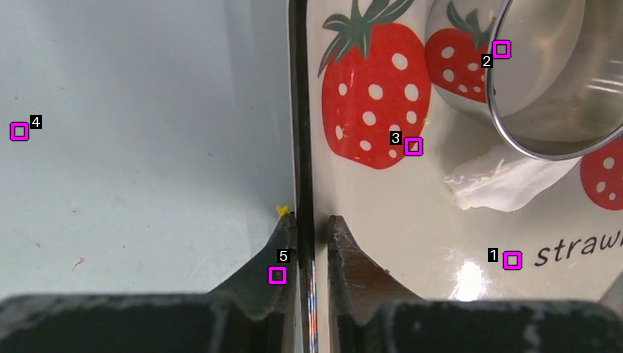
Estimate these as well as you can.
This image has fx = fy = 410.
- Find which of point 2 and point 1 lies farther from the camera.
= point 1
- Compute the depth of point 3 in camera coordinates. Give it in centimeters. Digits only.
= 14.9
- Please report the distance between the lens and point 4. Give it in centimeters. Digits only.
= 11.7
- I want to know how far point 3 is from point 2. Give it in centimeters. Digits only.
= 4.5
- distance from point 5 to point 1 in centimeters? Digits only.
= 14.5
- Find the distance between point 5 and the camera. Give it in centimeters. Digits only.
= 9.1
